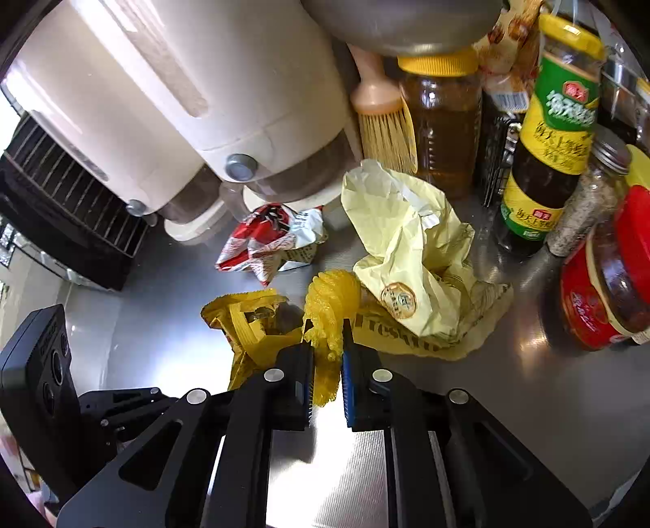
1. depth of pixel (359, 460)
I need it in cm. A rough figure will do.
That's 14 cm.
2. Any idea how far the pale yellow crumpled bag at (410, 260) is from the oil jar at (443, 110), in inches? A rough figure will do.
It's about 5 in.
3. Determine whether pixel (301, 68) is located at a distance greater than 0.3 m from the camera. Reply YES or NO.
NO.
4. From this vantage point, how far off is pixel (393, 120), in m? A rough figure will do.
Estimated at 0.19 m.
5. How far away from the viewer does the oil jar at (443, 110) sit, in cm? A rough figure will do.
Roughly 14 cm from the viewpoint.
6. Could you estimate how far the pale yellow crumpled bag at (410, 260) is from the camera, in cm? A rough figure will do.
The depth is 12 cm.
